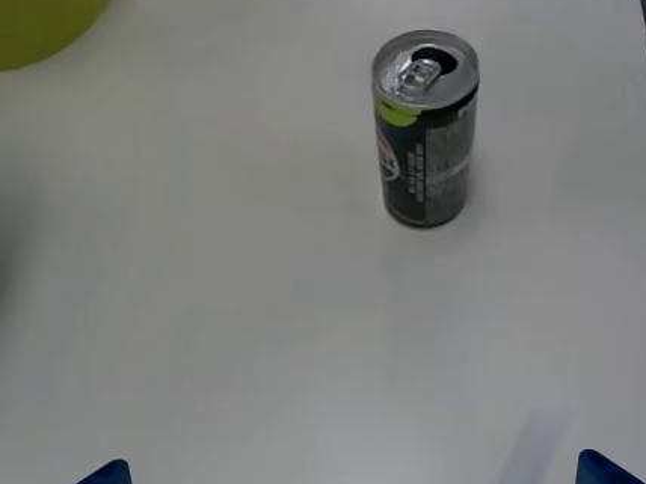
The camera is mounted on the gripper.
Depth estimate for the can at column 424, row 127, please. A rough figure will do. 286 mm
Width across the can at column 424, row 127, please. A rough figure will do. 50 mm
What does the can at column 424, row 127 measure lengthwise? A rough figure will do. 110 mm
